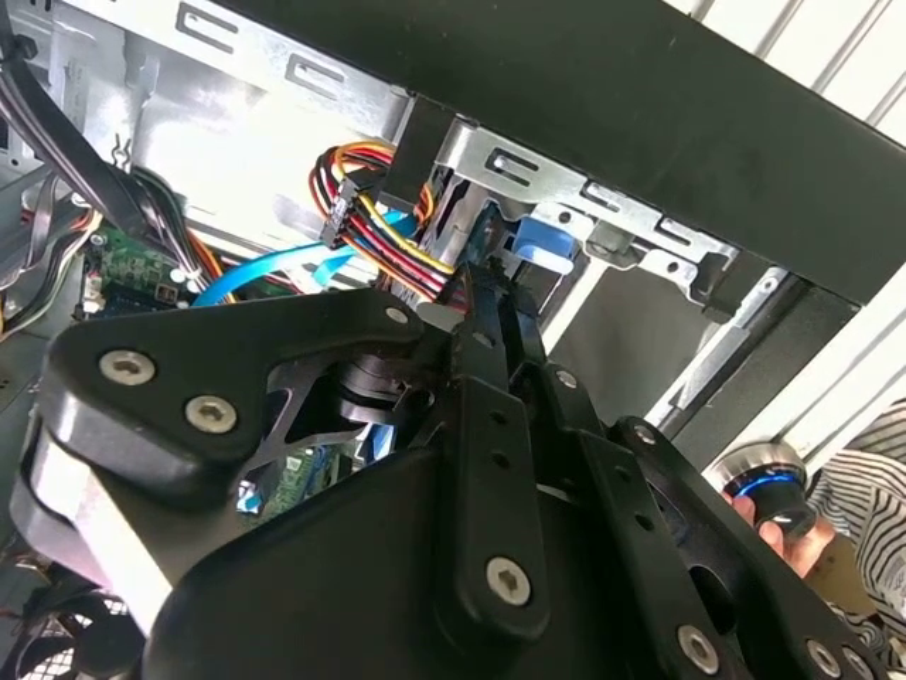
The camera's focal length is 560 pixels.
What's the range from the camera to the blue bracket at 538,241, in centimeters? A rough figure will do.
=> 15 centimeters.
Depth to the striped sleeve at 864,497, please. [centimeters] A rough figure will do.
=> 69 centimeters.
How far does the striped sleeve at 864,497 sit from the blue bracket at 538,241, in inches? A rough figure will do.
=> 30 inches.
